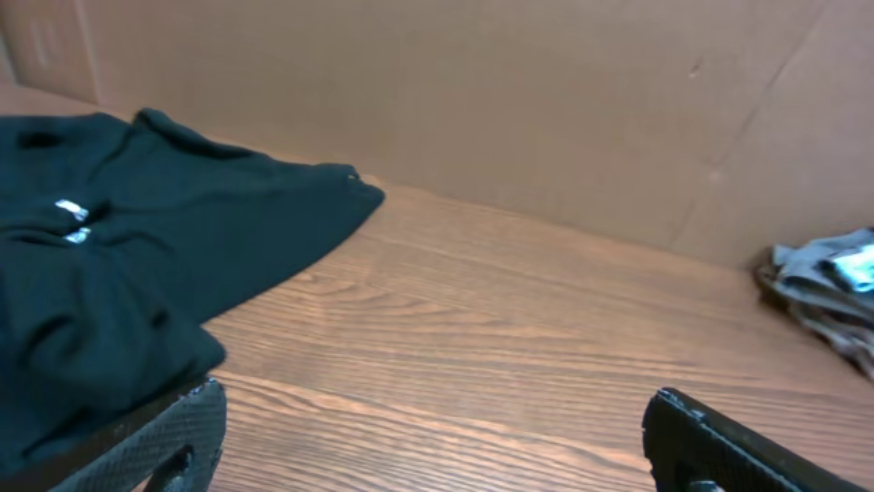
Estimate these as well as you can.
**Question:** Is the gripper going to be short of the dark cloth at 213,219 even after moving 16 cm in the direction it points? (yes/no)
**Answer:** yes

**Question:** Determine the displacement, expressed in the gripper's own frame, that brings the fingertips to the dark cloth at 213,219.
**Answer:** left 0.199 m, down 0.078 m, forward 0.289 m

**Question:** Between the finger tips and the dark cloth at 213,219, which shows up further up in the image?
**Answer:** the dark cloth at 213,219

